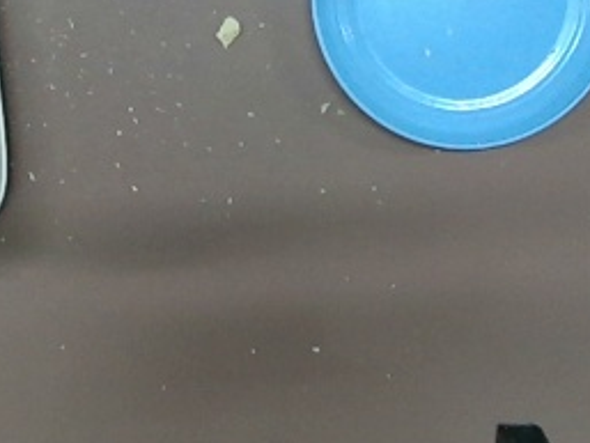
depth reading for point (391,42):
572 mm
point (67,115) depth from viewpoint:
596 mm
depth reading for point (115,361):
639 mm
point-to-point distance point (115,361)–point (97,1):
250 mm
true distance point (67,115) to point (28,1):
81 mm
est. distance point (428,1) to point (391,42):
36 mm
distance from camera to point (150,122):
597 mm
